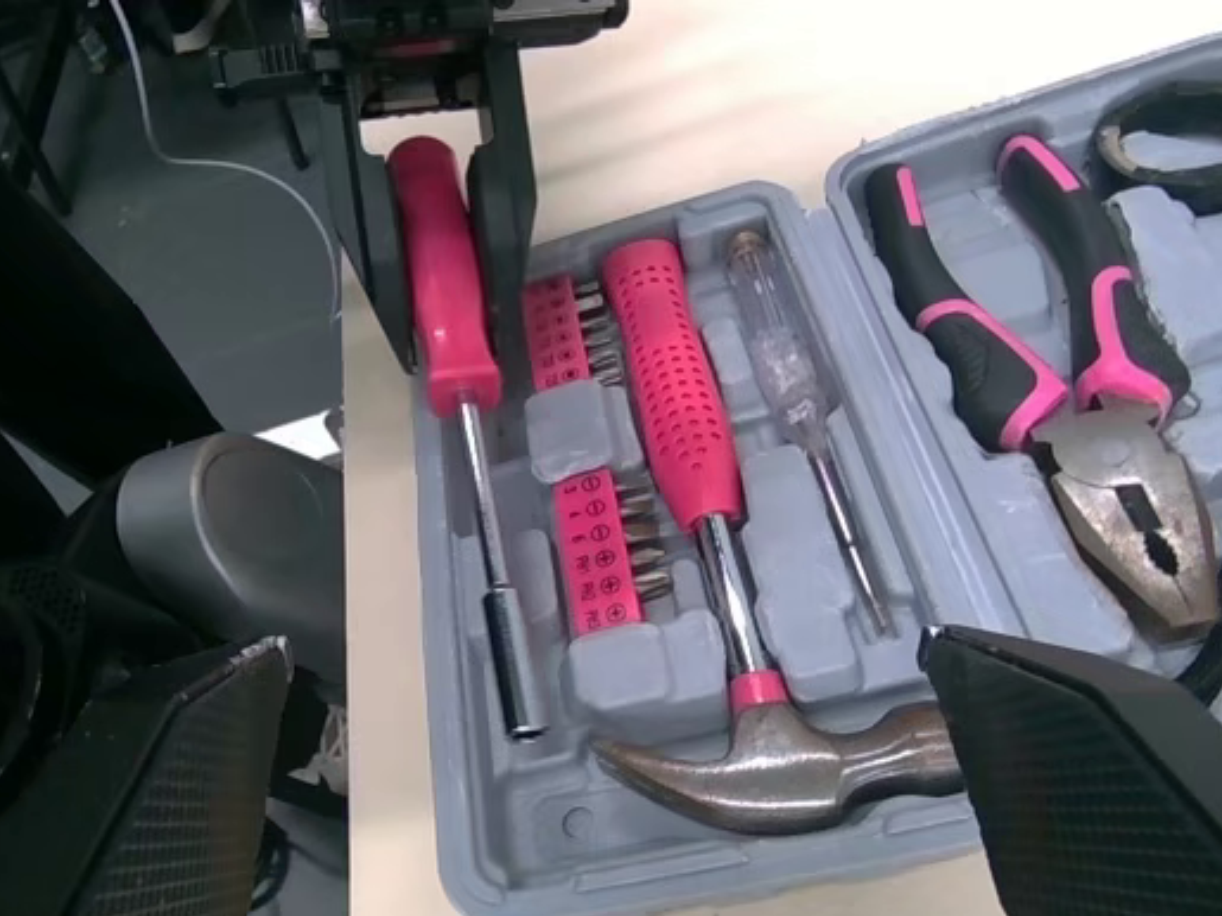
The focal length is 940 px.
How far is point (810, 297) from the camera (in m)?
0.25
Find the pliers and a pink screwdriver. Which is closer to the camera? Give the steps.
Pliers: pixel (1125, 497), depth ≈ 19.8 cm
Pink screwdriver: pixel (442, 250), depth ≈ 23.3 cm
Comparison: 19.8 < 23.3
Closer to the camera: pliers
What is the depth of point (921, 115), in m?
0.29
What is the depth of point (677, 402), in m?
0.24
